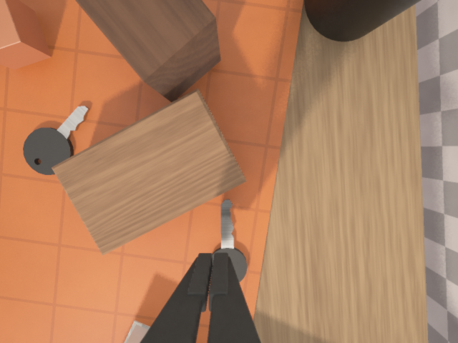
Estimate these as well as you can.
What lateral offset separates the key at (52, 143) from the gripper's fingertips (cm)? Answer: About 9.4 cm to the left, I think.
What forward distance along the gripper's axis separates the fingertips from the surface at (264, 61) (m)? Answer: Estimated 0.023 m.
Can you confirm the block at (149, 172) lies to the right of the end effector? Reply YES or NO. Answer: NO
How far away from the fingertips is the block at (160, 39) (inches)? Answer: It's 4.2 in.
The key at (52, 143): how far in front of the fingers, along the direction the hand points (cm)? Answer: 2.0 cm or so.
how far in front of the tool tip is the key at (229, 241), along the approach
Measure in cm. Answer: About 1.9 cm, forward only.
